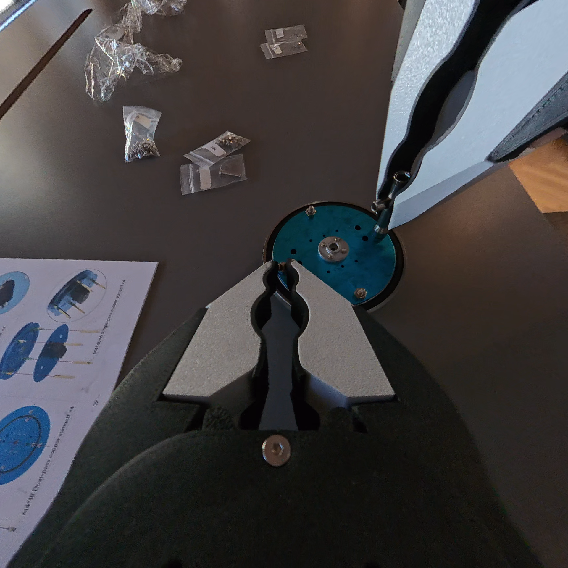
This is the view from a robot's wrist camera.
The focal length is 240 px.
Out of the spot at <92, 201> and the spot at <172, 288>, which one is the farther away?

Of the spot at <92, 201> and the spot at <172, 288>, the more distant from the viewpoint is the spot at <92, 201>.

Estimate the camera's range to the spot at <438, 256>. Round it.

Along the camera's viewing axis, the spot at <438, 256> is 18 centimetres out.

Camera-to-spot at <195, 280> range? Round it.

From the viewpoint of this photo, the spot at <195, 280> is 19 centimetres away.

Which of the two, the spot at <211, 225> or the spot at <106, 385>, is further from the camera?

Between the spot at <211, 225> and the spot at <106, 385>, the greater distance from the camera belongs to the spot at <211, 225>.

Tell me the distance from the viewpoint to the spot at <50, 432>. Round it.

The distance between the lens and the spot at <50, 432> is 15 centimetres.

